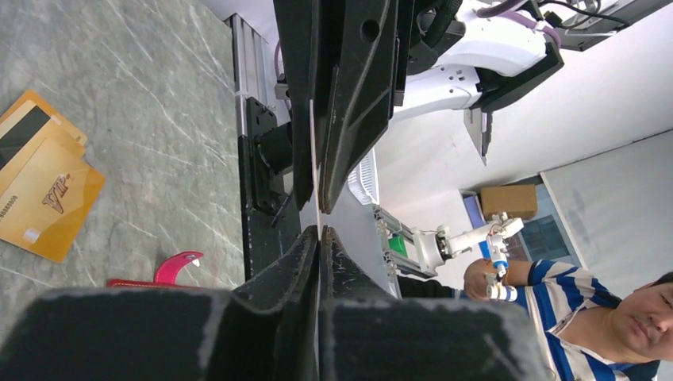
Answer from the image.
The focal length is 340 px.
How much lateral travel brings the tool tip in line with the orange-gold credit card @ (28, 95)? About 9.2 in to the left.
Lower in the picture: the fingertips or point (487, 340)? Point (487, 340) is lower in the picture.
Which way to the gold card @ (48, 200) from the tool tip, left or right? Left.
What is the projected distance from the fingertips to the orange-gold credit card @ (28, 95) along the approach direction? Approximately 5.6 in.
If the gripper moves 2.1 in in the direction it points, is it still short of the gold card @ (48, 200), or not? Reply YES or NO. YES
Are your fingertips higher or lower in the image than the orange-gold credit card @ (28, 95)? In the image, the fingertips appear lower than the orange-gold credit card @ (28, 95).
